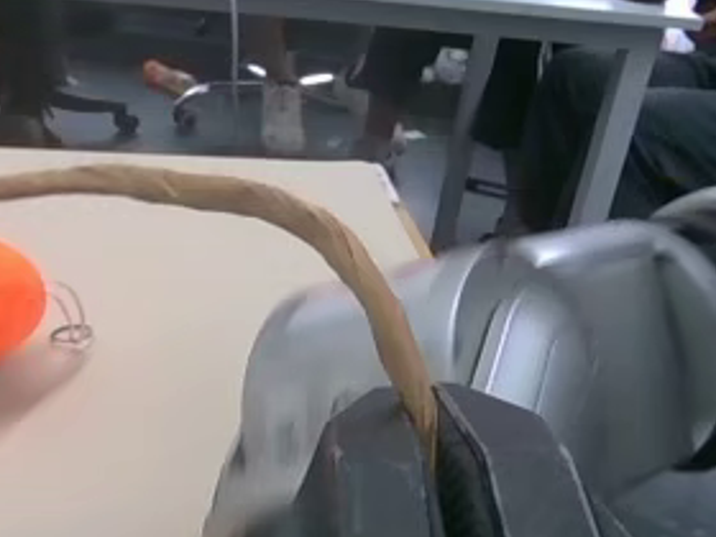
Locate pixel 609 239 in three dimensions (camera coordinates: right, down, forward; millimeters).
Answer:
(62, -7, 253)

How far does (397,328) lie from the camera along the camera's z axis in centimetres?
8.8

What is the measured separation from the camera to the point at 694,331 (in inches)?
9.84

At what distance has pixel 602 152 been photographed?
1212mm

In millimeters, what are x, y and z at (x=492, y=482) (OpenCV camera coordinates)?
(10, 16, 73)

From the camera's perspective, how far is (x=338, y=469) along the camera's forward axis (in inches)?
2.93

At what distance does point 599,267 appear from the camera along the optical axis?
0.237 m

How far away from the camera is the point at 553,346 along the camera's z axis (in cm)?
20.3

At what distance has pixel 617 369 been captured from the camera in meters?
0.227

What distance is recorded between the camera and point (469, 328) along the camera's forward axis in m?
0.189

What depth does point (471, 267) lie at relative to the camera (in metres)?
0.202
